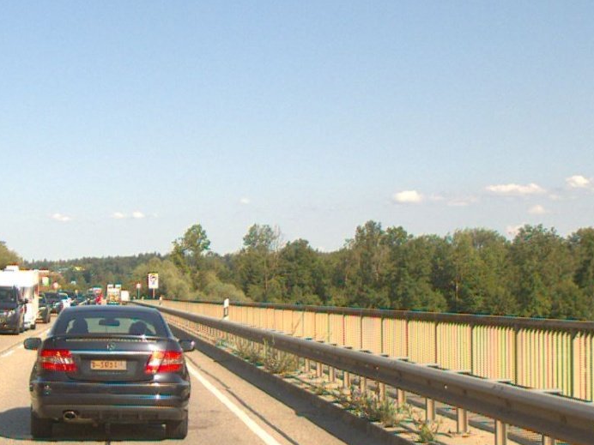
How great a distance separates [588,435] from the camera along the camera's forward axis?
9.39 meters

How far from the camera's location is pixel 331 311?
28756mm

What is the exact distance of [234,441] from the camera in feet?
49.4

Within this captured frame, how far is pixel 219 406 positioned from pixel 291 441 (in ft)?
16.0

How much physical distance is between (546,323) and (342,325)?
13.1m

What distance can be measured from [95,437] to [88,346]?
1147 millimetres

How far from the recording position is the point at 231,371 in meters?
29.3

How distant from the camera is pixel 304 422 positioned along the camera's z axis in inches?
690

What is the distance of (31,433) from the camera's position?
15.9 metres

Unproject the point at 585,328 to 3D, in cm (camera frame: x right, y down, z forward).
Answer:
(272, 97, 1353)

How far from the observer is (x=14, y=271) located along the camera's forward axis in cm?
6252

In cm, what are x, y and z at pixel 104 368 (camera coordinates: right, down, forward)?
(-191, 138, 1365)

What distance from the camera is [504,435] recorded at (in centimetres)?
1241

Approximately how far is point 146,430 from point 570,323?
434 centimetres

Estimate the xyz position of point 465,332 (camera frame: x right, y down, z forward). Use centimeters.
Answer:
(214, 135, 1812)

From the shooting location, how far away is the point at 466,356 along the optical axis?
59.5ft

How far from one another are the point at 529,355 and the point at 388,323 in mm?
7707

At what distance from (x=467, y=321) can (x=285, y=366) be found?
773 cm
